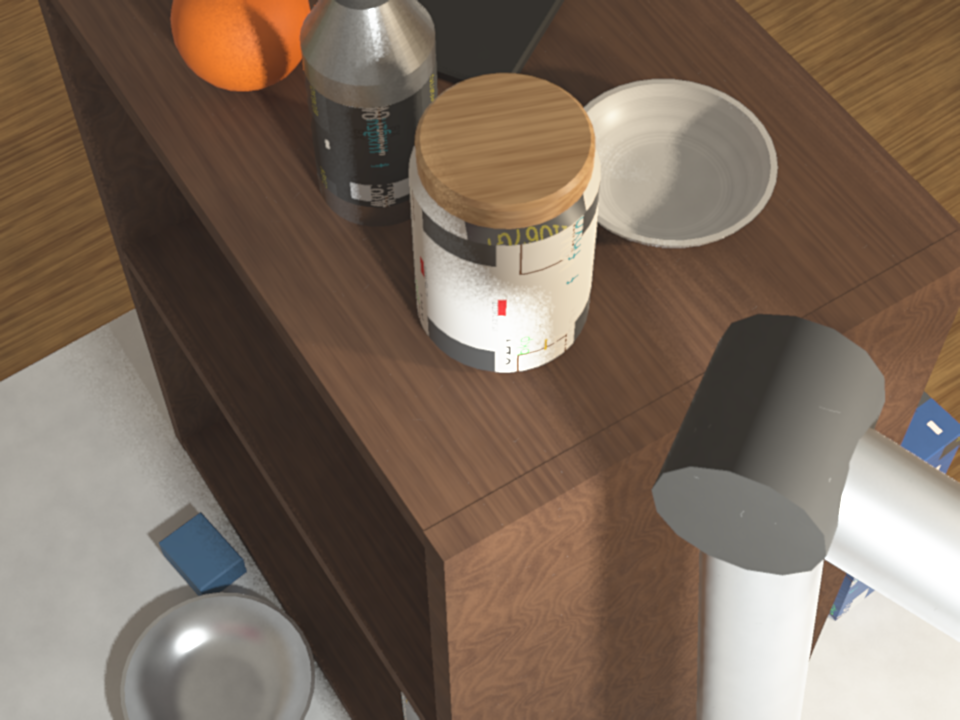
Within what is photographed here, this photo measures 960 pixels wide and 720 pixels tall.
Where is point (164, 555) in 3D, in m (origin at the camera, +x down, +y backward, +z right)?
(0.151, -1.265, -0.244)

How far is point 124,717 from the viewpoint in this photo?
46.01 inches

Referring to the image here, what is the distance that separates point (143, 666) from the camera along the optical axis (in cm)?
120.2

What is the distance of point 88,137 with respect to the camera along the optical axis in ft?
3.282

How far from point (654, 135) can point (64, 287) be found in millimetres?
1505

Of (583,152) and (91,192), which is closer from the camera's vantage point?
(583,152)

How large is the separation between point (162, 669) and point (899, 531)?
0.794 metres

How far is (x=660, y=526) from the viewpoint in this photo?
0.803 meters

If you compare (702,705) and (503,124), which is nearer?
(503,124)

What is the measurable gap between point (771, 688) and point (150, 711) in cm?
65.5

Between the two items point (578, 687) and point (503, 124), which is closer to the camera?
point (503, 124)

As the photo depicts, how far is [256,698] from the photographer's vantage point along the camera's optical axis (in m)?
1.204

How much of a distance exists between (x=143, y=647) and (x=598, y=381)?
591 mm

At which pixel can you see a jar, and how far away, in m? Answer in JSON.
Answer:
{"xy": [504, 220], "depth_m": 0.644}

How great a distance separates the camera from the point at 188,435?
4.295 feet

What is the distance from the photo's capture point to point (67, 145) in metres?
2.305

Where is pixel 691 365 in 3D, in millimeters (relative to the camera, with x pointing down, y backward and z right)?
(2, -740, 96)

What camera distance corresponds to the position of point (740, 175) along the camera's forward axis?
0.790 meters
